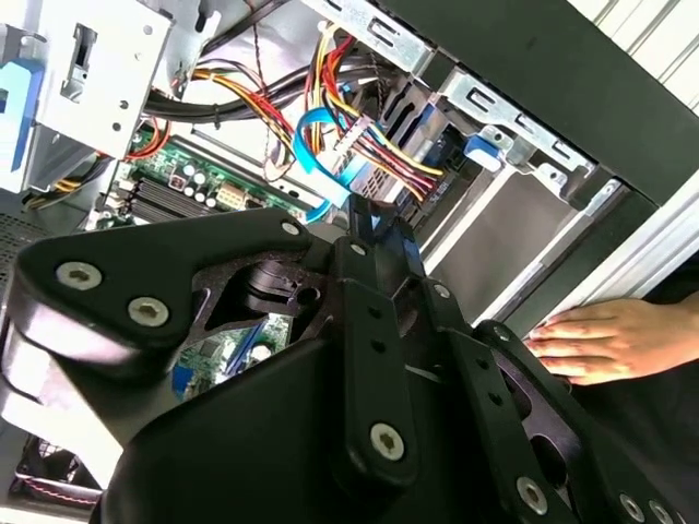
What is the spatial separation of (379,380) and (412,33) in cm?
13.2

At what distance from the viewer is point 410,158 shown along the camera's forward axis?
0.626 feet

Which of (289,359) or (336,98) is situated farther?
(336,98)

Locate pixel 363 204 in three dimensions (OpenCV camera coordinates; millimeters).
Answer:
(5, -20, 155)

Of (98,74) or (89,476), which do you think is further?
(89,476)

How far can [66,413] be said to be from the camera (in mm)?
69

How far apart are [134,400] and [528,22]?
0.168 metres

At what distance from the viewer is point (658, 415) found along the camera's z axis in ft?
1.813

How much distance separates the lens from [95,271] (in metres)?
0.070

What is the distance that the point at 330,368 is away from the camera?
3.27 inches

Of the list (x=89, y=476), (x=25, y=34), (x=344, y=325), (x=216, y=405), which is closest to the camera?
(x=216, y=405)

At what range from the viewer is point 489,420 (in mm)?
78

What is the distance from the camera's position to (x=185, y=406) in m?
0.065

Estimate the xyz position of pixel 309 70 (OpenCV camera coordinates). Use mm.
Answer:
(-22, -111, 251)

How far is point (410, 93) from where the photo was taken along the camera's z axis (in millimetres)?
263

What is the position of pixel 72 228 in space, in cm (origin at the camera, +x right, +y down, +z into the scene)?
(-21.5, -2.4, 33.5)

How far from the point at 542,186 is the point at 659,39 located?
18.2 centimetres

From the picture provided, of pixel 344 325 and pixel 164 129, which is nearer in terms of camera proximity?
pixel 344 325

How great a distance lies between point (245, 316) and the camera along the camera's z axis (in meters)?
0.106

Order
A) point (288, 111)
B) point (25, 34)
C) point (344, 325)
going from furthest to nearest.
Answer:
point (288, 111), point (25, 34), point (344, 325)

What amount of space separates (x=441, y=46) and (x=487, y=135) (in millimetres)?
49

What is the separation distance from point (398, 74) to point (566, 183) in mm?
138

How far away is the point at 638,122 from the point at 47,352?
21.1 centimetres
